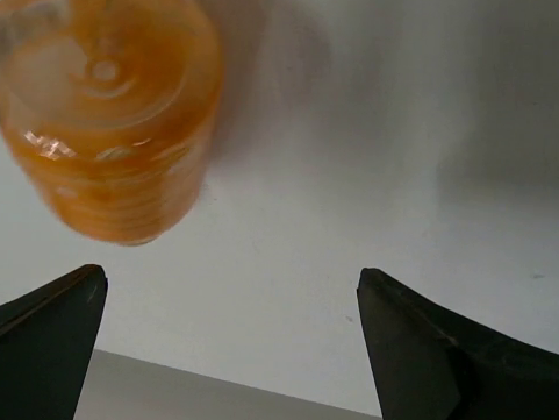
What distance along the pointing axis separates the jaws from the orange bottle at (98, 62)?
The orange bottle at (98, 62): 2.6 cm.

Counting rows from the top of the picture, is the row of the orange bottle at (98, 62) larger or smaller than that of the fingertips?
The row number is smaller for the orange bottle at (98, 62).

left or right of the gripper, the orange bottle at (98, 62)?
Pretty sure it's left.

